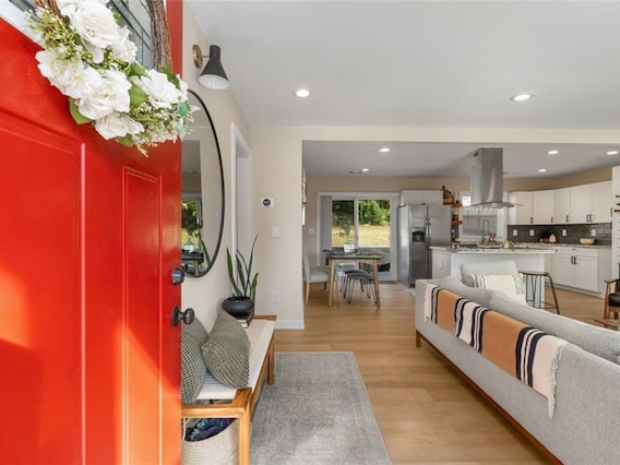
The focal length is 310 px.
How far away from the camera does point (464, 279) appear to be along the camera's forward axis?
125 inches

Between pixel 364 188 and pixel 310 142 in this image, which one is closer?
pixel 310 142

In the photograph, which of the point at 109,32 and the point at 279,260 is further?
the point at 279,260

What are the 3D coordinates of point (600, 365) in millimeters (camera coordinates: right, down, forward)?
(1071, 489, 1144)

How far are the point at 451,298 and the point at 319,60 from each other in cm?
196

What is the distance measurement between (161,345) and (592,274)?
6.74 m

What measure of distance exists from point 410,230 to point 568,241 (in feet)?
10.6

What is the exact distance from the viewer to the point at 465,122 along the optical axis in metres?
3.45

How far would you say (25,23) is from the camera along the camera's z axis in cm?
50

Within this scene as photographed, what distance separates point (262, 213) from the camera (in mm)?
3584

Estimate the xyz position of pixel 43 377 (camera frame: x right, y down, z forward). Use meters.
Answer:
(-0.48, 0.26, 0.56)

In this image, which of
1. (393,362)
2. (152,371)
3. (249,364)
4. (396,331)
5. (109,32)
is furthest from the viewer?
(396,331)

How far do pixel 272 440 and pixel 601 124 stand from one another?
461 centimetres

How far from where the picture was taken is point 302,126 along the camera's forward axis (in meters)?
3.57

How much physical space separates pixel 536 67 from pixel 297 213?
8.03 feet

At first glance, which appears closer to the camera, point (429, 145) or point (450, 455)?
point (450, 455)

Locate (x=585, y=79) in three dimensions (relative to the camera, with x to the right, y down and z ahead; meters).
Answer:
(2.17, -1.21, 2.45)

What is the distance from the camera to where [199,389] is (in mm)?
1304

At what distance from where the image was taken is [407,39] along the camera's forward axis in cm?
194

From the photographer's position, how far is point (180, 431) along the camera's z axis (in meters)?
1.13

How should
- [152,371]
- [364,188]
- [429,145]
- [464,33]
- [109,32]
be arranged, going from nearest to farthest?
1. [109,32]
2. [152,371]
3. [464,33]
4. [429,145]
5. [364,188]

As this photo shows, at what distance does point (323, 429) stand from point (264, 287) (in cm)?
198

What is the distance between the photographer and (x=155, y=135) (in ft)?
2.41
